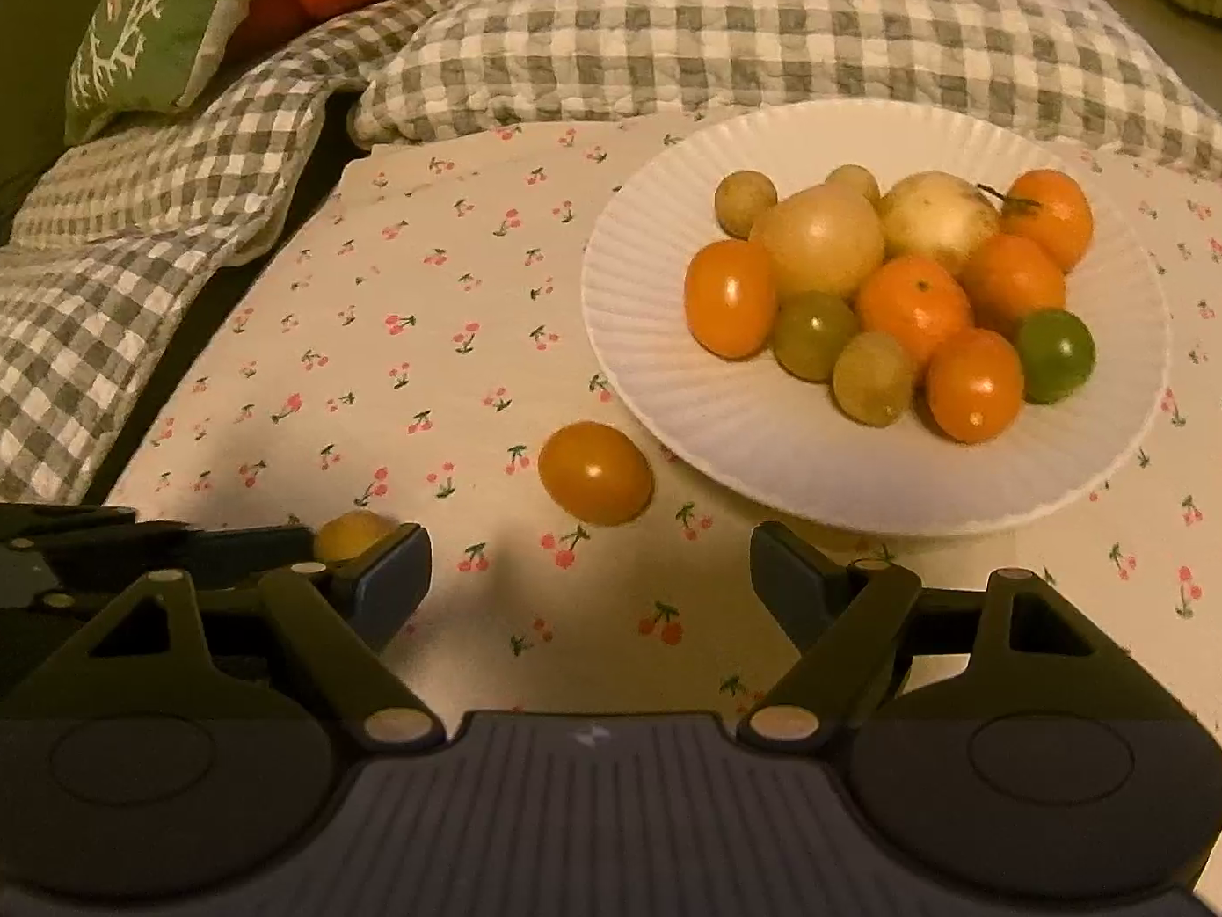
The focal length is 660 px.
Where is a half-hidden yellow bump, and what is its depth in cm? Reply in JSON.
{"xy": [350, 533], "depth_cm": 18.6}
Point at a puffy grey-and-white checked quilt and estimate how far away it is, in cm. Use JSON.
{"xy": [771, 21], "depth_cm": 31.7}
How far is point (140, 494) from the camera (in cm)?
26.6
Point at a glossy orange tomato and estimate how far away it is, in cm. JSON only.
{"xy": [595, 471], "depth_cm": 19.2}
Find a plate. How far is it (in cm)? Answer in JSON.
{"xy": [683, 400], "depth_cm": 18.9}
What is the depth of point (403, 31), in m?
0.476
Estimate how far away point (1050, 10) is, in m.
0.270
